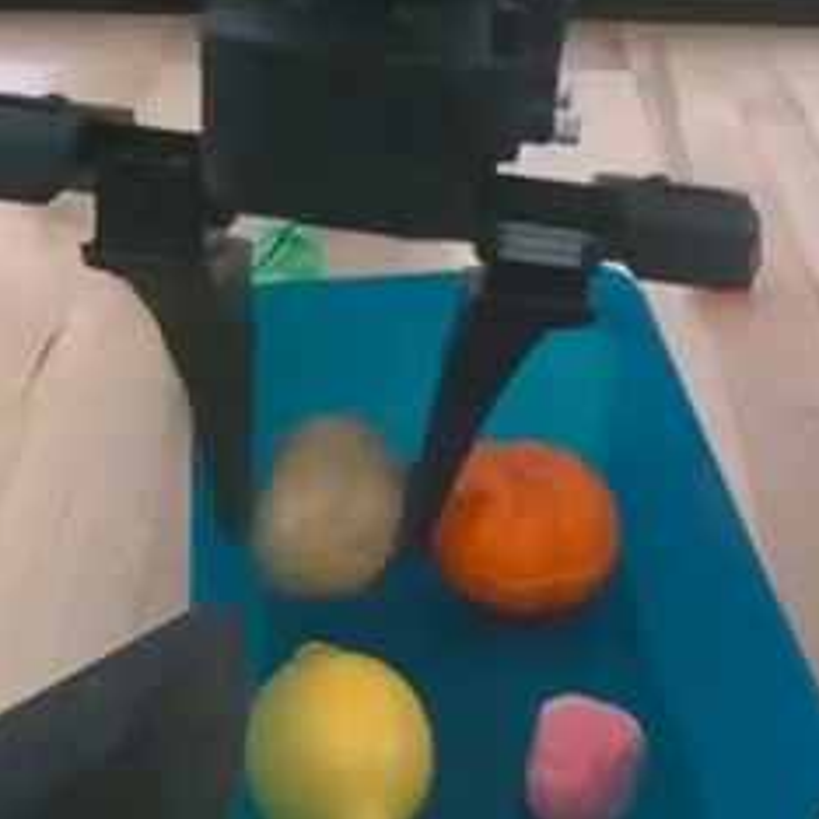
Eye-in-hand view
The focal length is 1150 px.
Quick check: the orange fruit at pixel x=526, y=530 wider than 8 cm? No
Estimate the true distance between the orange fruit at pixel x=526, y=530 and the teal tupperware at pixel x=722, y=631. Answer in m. 0.058 m
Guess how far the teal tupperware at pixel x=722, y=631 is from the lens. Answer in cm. 27.8 cm
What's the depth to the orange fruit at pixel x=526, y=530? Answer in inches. 11.9 in
